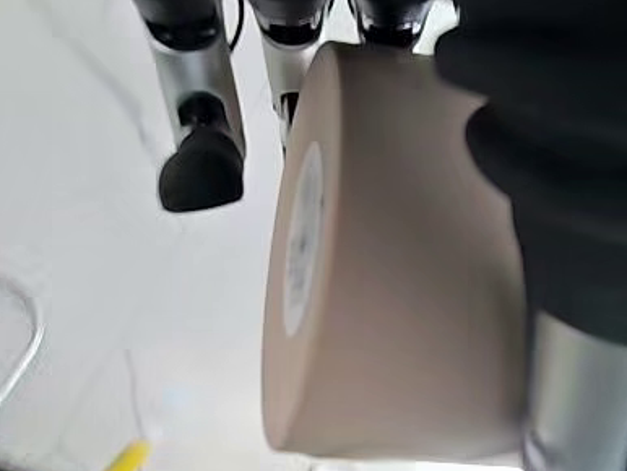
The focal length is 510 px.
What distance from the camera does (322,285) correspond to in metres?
0.08

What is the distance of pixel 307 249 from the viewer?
0.310 ft

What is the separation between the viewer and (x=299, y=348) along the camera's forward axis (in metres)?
0.09

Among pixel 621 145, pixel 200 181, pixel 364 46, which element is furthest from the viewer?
pixel 200 181

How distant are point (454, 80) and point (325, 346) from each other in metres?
0.04

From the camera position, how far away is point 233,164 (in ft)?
0.46

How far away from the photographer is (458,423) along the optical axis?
0.268 ft

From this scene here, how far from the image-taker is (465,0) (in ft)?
0.18

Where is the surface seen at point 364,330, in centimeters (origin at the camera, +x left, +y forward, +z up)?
(-0.8, 8.0, -1.5)

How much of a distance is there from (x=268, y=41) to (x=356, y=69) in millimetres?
51

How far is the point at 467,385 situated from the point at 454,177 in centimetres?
3.5

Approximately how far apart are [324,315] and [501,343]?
1.15 inches

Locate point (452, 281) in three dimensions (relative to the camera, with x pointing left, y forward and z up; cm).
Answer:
(-2.2, 7.9, -0.7)

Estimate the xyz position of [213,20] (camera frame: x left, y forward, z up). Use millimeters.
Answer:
(24, 129, 53)

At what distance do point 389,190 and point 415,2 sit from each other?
48 mm

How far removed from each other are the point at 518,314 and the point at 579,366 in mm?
15

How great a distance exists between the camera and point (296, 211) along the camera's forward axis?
11.4cm

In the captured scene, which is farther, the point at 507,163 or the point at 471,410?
the point at 471,410

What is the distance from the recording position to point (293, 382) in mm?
92

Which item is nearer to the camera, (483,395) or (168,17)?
(483,395)

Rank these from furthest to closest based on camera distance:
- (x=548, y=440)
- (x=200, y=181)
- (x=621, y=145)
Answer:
(x=200, y=181) > (x=548, y=440) > (x=621, y=145)

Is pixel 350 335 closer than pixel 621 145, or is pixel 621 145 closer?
pixel 621 145

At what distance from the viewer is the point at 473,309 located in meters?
0.08
